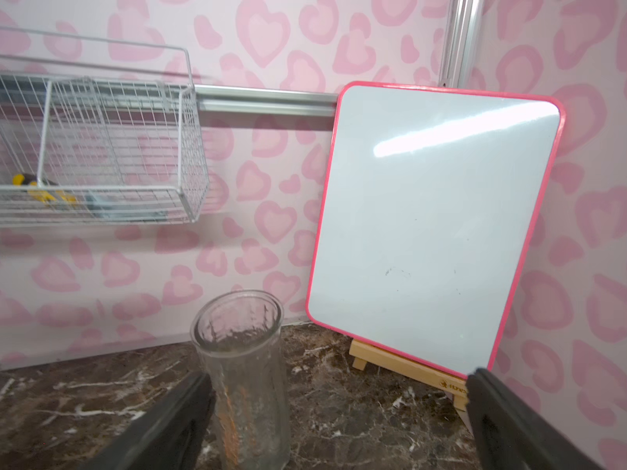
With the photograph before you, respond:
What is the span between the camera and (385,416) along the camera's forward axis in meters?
0.355

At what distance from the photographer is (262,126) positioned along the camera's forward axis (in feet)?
1.405

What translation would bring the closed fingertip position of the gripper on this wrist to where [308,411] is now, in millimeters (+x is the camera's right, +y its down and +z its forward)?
(-14, 179, 274)

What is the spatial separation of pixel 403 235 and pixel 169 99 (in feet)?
1.199

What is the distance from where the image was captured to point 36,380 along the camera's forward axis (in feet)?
1.419

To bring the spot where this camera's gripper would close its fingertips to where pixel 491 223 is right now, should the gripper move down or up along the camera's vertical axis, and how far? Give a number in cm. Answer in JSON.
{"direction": "up", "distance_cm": 6.5}

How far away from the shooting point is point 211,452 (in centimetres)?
33.1

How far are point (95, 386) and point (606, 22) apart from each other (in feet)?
2.506

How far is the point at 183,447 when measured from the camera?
85mm

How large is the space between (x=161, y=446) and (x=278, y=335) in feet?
0.591

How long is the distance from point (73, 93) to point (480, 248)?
1.829ft

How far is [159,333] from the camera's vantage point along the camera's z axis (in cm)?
52.4

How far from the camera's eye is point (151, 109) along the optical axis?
376 millimetres

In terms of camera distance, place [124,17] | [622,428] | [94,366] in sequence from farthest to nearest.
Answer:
[94,366]
[124,17]
[622,428]

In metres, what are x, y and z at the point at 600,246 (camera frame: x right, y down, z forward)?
(0.310, 0.012, 0.259)

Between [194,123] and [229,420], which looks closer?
[229,420]

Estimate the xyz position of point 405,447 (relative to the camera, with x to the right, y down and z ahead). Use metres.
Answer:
(0.117, 0.249, 0.322)

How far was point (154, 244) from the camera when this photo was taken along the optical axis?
0.467m

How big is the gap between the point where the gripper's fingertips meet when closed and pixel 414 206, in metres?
0.316

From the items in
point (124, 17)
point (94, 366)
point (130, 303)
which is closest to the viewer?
point (124, 17)

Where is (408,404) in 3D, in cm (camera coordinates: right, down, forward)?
(13.8, 22.8, 36.9)

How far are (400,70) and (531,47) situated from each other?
0.186 meters

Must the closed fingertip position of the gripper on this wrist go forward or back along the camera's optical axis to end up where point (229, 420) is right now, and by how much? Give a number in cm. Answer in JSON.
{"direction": "forward", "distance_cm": 15.9}

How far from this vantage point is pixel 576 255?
11.07 inches

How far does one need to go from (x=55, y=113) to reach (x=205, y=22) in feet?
0.751

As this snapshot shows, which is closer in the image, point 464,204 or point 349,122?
point 464,204

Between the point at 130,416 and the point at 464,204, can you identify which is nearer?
the point at 464,204
